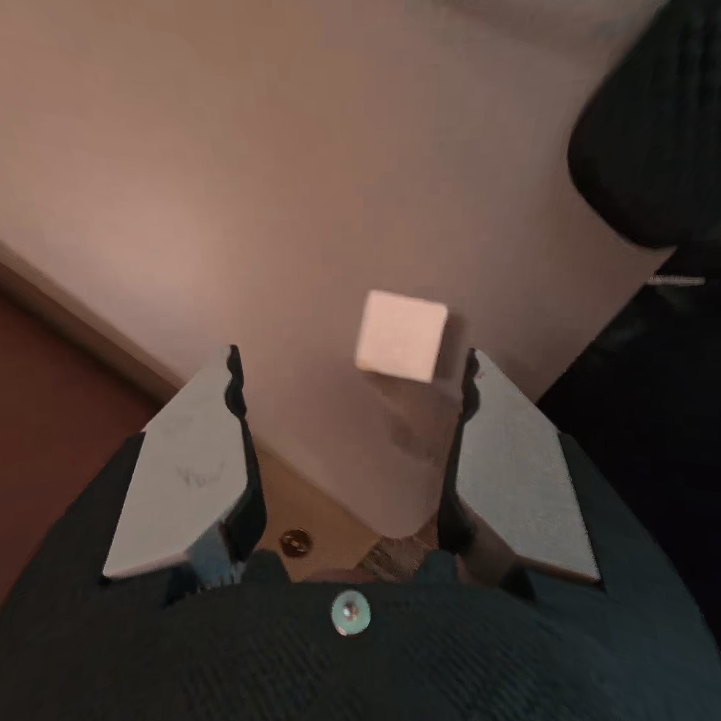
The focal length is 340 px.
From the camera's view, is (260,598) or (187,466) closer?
(260,598)

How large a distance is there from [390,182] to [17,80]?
255 mm

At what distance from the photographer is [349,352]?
0.864 feet

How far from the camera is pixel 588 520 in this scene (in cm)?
6.6

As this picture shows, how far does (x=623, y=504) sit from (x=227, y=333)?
0.816ft

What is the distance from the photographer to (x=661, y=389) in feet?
0.826

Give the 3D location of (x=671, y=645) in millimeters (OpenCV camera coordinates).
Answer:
(46, 42, 49)

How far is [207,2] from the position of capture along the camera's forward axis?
22.9 centimetres

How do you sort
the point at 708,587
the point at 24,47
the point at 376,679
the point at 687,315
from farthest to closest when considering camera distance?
1. the point at 687,315
2. the point at 24,47
3. the point at 708,587
4. the point at 376,679

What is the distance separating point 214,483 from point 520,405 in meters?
0.082

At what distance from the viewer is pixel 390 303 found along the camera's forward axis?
0.694 feet

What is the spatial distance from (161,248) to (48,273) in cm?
8.3

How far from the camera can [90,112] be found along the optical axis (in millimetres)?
233

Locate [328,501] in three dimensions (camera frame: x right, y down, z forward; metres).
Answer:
(-0.032, 0.136, 0.318)

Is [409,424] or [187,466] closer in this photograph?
[187,466]

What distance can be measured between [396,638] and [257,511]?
39 millimetres

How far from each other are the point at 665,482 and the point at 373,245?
0.250 meters

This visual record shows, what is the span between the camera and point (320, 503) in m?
0.318

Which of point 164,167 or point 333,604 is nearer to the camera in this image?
point 333,604

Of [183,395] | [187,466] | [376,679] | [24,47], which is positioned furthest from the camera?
[24,47]

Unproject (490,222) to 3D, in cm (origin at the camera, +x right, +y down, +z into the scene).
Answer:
(9.5, -10.1, 25.7)

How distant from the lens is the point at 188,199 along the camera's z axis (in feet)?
0.798

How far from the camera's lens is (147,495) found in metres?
0.069
